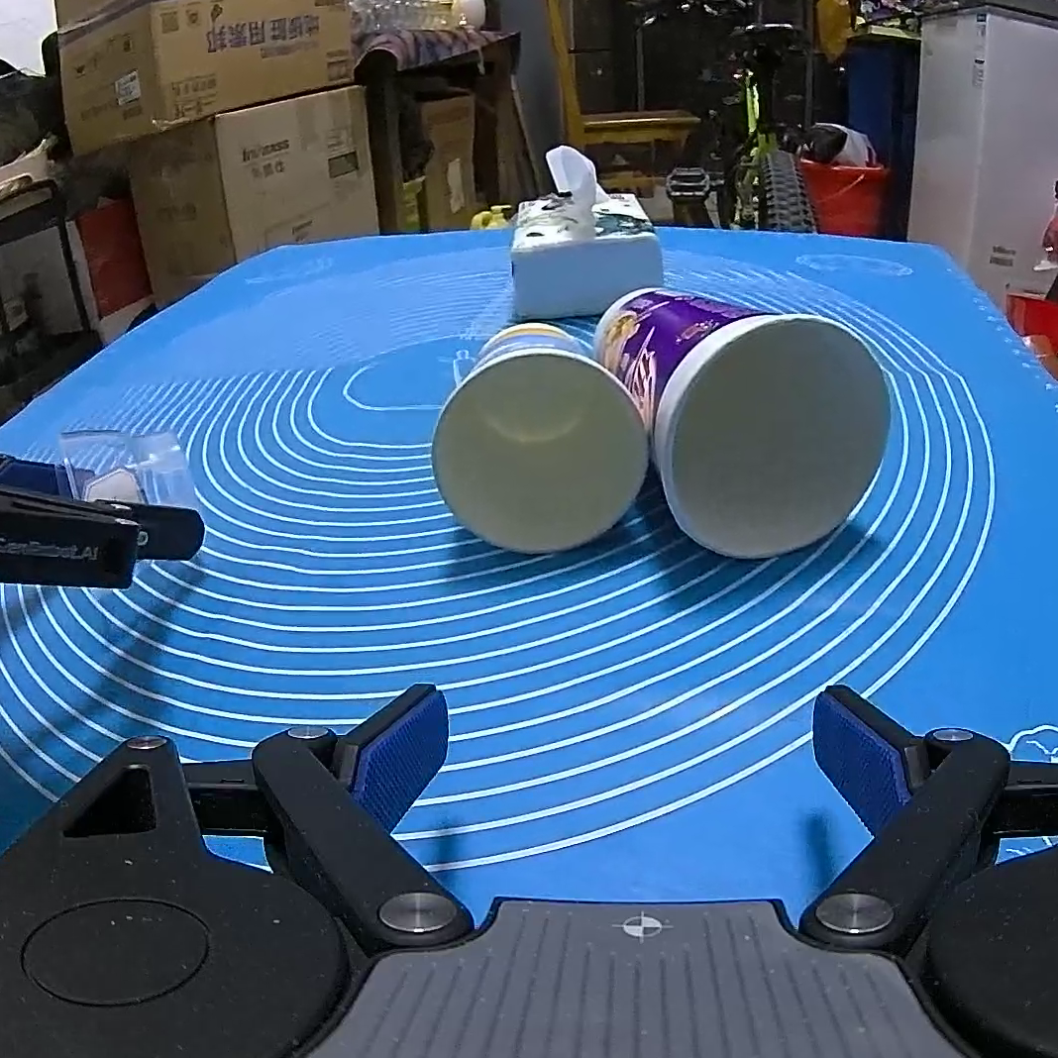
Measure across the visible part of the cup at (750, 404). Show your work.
Physical size ≈ 7.4 cm
Endpoints: (652, 451), (868, 348)
Size in the image = sqrt((868 - 652)^2 + (451 - 348)^2) = 239 px
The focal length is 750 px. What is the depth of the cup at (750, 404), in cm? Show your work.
Depth = focal length * physical size / size in the image = 750 * 7.4 / 239 = 23.2 cm
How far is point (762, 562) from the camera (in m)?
0.24
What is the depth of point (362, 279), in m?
0.54
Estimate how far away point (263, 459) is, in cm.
31.1
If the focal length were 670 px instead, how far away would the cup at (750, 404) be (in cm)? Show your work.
Depth = focal length * physical size / size in the image = 670 * 7.4 / 239 = 20.7 cm
